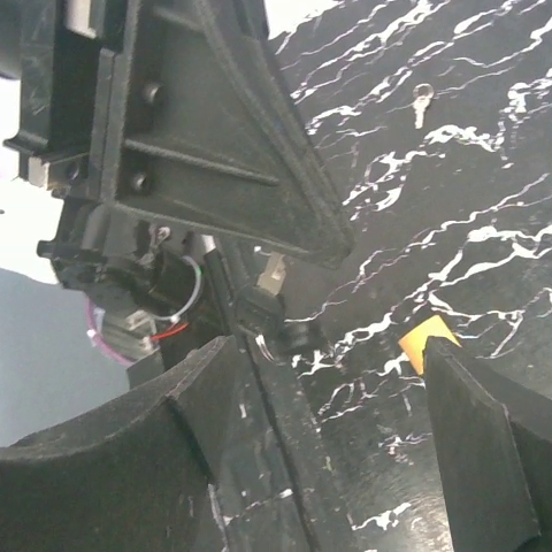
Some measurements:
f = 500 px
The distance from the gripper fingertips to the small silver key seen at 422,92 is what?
37.9 cm
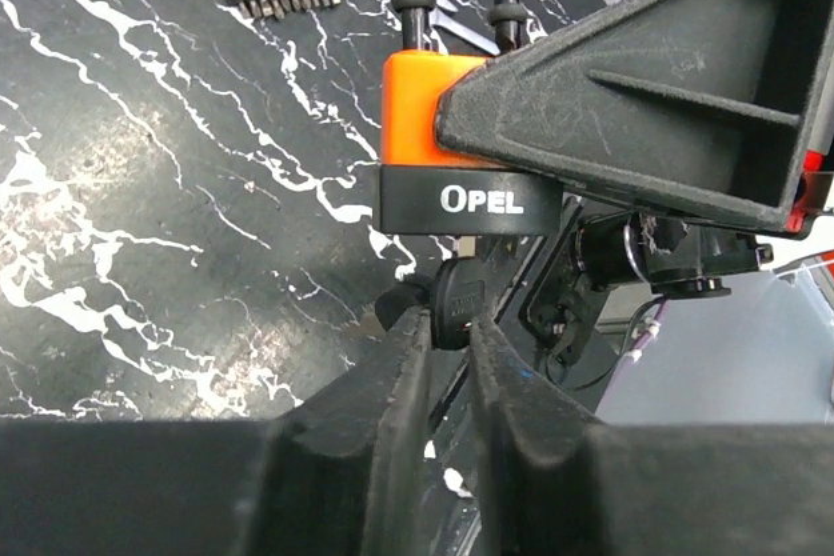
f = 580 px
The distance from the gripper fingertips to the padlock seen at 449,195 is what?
3.6 cm
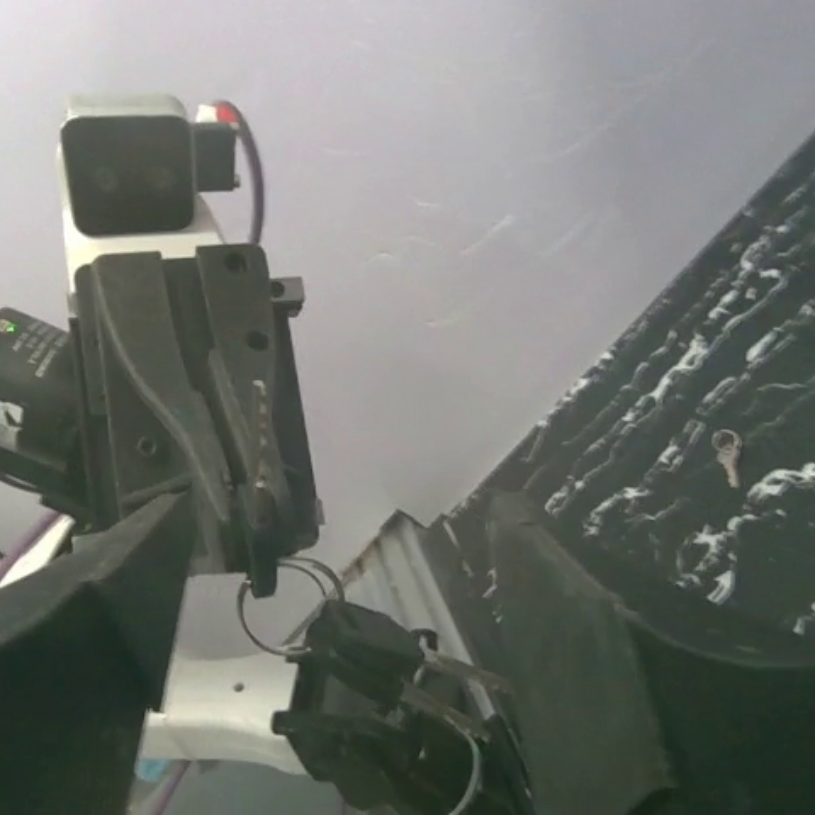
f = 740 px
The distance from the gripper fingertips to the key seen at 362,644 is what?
32.2 cm
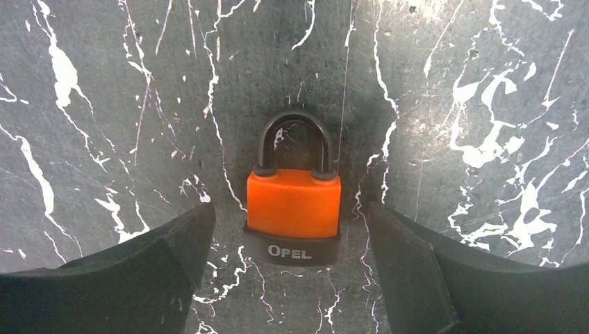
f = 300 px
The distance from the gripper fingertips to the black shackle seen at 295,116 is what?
4.7 cm
